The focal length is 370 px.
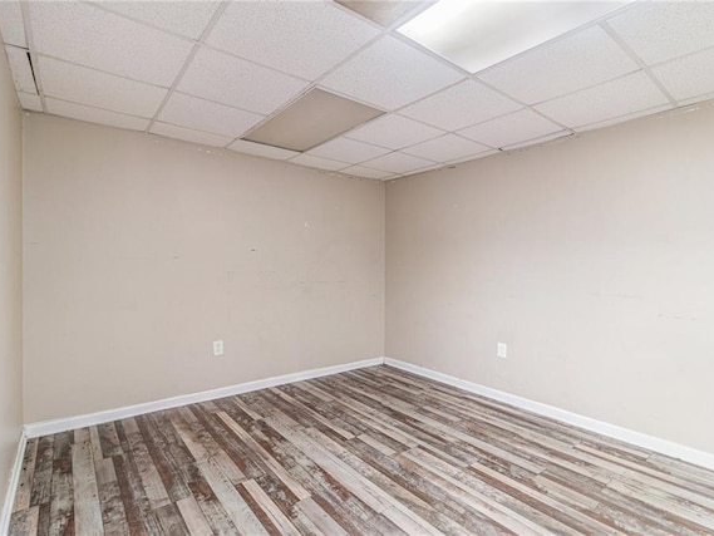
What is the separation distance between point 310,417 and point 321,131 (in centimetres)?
233

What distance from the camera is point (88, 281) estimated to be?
2.93 m

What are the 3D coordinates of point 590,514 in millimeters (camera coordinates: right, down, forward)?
(1199, 1262, 1898)

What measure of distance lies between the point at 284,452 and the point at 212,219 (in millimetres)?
2120

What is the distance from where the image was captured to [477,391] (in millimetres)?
3652

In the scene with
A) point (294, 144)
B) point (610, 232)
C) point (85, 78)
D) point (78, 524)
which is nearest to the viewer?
point (78, 524)

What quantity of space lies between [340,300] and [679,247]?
10.2ft

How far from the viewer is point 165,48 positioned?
1867 mm

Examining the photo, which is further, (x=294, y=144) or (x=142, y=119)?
(x=294, y=144)

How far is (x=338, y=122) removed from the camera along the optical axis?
280 centimetres

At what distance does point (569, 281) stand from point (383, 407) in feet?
6.22

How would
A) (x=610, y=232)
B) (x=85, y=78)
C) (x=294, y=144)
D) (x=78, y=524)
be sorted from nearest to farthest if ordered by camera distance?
(x=78, y=524)
(x=85, y=78)
(x=610, y=232)
(x=294, y=144)

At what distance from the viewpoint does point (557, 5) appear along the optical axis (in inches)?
59.8

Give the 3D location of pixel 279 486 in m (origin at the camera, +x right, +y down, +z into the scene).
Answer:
(-0.44, 1.25, 2.15)

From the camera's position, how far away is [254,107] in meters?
2.54

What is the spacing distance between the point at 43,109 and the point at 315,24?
2240 mm

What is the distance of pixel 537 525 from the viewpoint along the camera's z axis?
1.81m

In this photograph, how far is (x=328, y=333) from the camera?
432 cm

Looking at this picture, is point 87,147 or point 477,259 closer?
point 87,147

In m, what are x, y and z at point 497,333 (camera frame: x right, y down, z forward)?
(1.33, 0.62, 3.52)

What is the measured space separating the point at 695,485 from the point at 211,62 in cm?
361

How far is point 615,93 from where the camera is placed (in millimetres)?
2221

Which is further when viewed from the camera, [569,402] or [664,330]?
[569,402]
